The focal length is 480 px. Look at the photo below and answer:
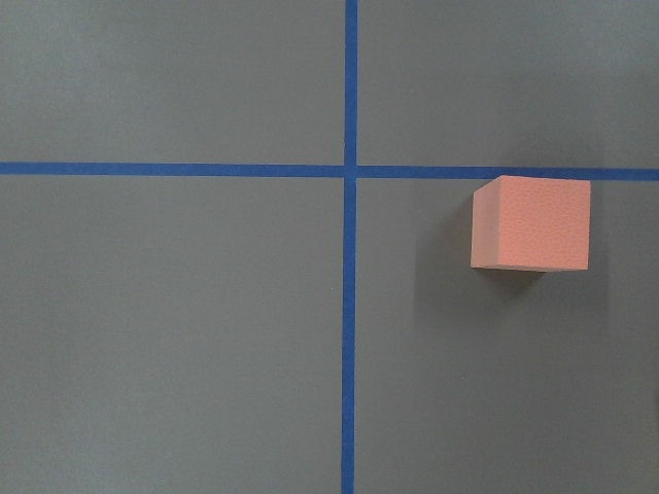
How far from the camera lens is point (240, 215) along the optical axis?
1.255 feet

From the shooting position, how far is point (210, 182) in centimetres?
38.4

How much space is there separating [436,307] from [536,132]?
16.2 centimetres

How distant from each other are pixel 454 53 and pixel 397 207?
0.13 meters

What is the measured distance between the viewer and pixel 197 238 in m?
0.38

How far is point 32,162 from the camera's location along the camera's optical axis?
0.39m

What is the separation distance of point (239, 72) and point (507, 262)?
0.25 m

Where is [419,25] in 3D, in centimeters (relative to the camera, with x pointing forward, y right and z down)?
(38.8, 7.3, -18.2)

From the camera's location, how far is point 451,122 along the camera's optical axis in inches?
15.13

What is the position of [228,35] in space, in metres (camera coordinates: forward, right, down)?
(0.389, -0.083, -0.174)

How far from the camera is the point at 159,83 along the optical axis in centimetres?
38.8

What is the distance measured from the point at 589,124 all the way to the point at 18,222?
467 millimetres

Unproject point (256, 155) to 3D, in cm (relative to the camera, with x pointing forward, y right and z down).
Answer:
(38.4, -5.8, -7.5)

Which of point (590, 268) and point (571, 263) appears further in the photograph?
point (590, 268)

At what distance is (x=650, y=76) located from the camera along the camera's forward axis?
0.39 m

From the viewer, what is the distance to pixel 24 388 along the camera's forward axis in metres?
0.38

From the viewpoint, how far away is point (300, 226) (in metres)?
0.38

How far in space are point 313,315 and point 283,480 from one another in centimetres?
13.0

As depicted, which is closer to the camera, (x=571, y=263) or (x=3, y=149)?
(x=571, y=263)

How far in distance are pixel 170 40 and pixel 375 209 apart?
21.6 centimetres

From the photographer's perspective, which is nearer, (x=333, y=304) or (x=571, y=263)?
(x=571, y=263)
